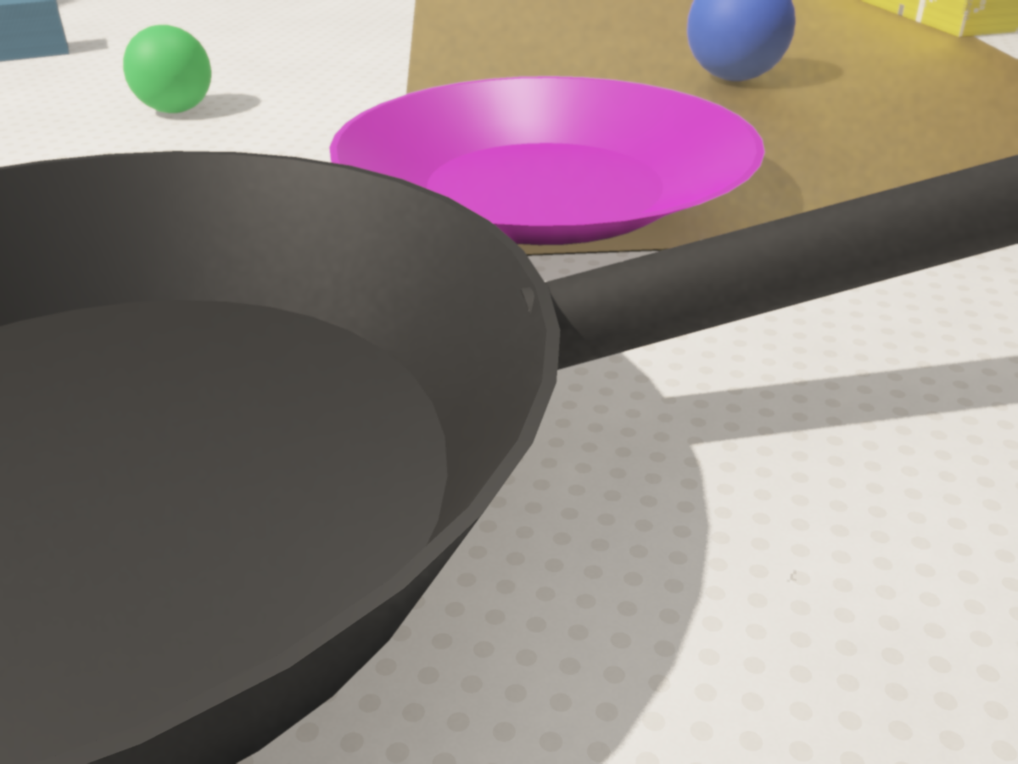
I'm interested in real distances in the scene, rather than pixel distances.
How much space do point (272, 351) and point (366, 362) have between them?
0.096 feet

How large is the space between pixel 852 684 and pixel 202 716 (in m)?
0.122

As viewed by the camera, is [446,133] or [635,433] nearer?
[635,433]

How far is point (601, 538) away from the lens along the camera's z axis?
0.715ft

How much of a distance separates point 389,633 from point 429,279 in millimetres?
117

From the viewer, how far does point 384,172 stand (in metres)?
0.376

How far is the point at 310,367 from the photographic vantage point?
27.3 centimetres

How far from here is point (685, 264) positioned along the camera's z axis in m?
0.224

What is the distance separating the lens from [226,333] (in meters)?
0.290

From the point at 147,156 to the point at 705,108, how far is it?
232 millimetres

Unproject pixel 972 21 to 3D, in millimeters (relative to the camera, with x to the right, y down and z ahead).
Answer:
(290, -225, 587)

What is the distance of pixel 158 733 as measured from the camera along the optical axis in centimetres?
12.3

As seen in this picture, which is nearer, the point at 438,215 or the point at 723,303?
the point at 723,303

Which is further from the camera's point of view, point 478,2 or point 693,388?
point 478,2

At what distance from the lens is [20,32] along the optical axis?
1.871ft

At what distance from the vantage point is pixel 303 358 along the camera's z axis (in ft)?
0.910

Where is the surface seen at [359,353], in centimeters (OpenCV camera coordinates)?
(-4.5, -0.8, 27.9)
